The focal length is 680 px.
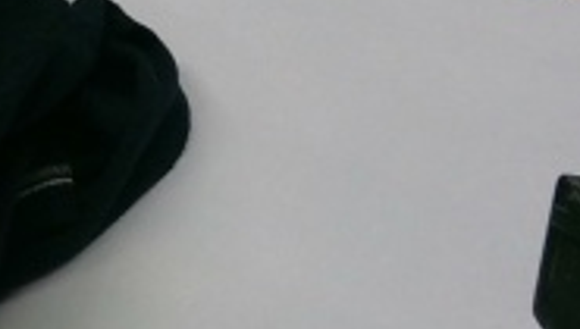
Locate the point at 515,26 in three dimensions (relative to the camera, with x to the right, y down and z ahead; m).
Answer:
(0.112, -0.071, 0.372)

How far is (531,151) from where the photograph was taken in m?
0.31

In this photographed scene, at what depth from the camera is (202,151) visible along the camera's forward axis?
0.965 ft

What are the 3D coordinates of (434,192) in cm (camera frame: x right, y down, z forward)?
(5.5, 1.1, 28.7)

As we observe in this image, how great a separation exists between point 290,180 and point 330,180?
0.054ft

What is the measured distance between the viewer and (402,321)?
0.800 ft

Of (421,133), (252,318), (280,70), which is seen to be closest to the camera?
(252,318)

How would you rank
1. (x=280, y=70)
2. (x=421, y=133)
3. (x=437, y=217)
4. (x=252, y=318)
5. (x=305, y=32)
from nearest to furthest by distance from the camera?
1. (x=252, y=318)
2. (x=437, y=217)
3. (x=421, y=133)
4. (x=280, y=70)
5. (x=305, y=32)

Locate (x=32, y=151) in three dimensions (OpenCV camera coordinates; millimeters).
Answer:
(-96, -5, 242)

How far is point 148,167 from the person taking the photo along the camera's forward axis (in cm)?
27.8

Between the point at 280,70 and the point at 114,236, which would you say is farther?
the point at 280,70

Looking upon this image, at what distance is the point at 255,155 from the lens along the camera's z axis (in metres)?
0.29

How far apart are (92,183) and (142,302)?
51mm

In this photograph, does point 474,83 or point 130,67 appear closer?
point 130,67

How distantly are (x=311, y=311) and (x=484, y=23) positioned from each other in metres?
0.20

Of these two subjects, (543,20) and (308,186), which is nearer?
(308,186)

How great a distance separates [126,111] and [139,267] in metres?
0.06

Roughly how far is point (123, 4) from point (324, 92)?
5.09 inches

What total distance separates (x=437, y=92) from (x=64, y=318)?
19.7 centimetres

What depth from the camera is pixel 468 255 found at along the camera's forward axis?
0.875ft

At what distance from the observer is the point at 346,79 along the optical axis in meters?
0.33

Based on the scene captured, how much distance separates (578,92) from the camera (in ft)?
1.10

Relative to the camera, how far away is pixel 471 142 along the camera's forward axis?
1.014 ft
